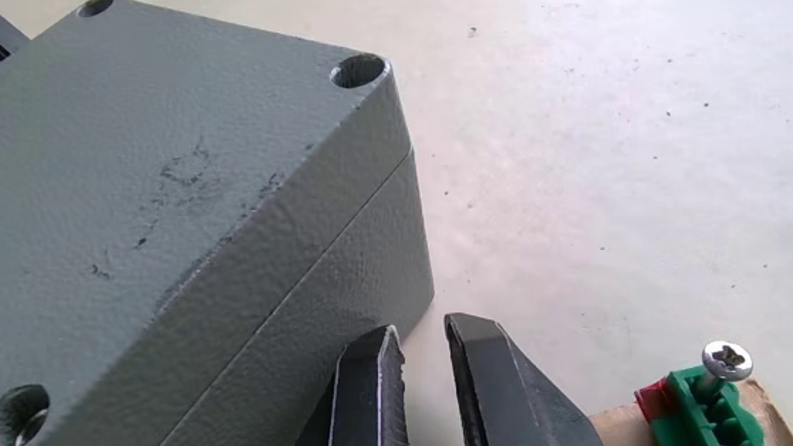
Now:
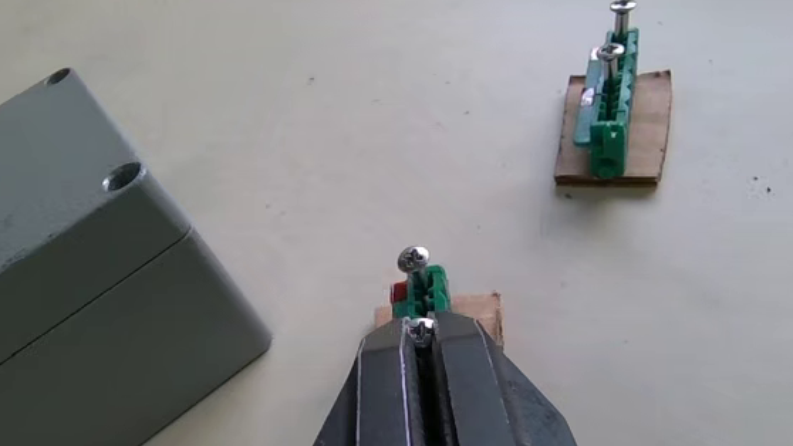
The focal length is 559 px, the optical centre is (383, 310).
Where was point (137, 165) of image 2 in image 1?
moved
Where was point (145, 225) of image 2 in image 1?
moved
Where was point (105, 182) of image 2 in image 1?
moved
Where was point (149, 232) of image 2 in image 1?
moved
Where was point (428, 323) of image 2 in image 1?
on the gripper
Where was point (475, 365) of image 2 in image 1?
on the gripper
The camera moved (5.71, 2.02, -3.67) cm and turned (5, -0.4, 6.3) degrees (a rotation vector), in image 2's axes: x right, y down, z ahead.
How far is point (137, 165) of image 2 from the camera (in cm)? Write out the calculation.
Match in image 1: it moved, so can't triangulate
Depth ~ 10.3 cm
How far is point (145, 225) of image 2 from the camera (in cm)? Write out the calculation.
Match in image 1: it moved, so can't triangulate
Depth ~ 10.5 cm
